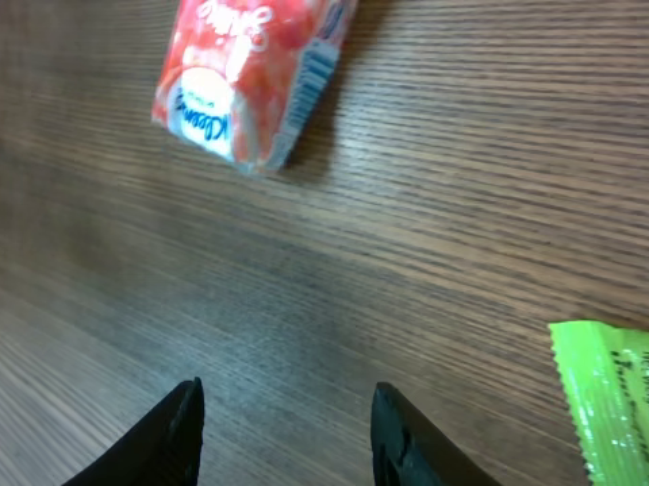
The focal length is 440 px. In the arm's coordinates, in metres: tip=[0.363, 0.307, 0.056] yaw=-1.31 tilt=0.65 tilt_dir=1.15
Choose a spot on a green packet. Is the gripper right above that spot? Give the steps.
Green packet: pixel (640, 377)
Where the gripper would land: (380, 338)
Offset right in the image ≈ 0.068 m
Offset up in the image ≈ 0.003 m
Image right, in the arm's axes = (cos(yaw), sin(yaw)) = (cos(-1.31), sin(-1.31)) = (0.258, -0.966)
Image up, in the arm's axes = (-sin(yaw), cos(yaw)) = (0.966, 0.258)
Move = offset right × image right + offset up × image up = 0.068 × (0.258, -0.966) + 0.003 × (0.966, 0.258) = (0.020, -0.065) m
Goal = tip + move = (0.363, 0.307) + (0.020, -0.065) = (0.383, 0.242) m
Length of the move = √(0.020² + (-0.065)²) = 0.068 m
Lined up (within 0.02 m)? 0.068 ≥ 0.02, so no
